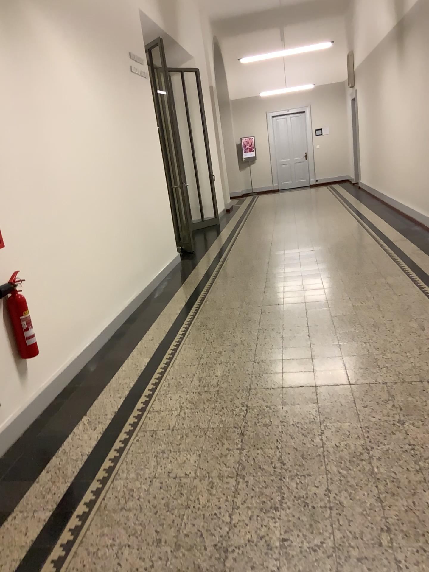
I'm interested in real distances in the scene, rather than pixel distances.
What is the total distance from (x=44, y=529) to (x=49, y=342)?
56.6 inches

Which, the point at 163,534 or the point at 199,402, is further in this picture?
the point at 199,402

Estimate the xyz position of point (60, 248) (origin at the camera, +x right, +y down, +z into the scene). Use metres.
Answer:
(-1.13, -0.23, 3.50)

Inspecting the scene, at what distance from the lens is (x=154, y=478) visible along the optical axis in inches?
88.4

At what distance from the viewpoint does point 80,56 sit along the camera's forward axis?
4.26 metres

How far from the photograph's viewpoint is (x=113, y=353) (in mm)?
3904

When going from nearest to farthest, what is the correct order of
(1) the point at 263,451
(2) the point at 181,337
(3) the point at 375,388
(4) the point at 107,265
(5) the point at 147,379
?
(1) the point at 263,451 < (3) the point at 375,388 < (5) the point at 147,379 < (2) the point at 181,337 < (4) the point at 107,265

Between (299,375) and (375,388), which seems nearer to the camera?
(375,388)

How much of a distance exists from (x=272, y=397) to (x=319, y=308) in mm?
1560

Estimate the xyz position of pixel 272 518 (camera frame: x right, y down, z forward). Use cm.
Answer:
(24, 95, 190)

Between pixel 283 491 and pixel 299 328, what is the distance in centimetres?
189

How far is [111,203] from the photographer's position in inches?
180

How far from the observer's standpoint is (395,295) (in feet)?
13.9

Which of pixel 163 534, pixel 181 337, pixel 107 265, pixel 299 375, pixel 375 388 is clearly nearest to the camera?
pixel 163 534

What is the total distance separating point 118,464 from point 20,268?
4.51 feet

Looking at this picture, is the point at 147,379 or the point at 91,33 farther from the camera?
the point at 91,33

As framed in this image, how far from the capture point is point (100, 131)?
454 cm

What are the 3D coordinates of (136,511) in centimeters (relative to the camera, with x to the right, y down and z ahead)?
(-33, 100, 204)

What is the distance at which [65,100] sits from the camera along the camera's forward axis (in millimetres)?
3830

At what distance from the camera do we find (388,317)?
3.76 metres

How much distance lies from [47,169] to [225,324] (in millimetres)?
1900

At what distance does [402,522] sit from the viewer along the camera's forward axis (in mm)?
1793

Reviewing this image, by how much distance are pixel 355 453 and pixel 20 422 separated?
1900 millimetres
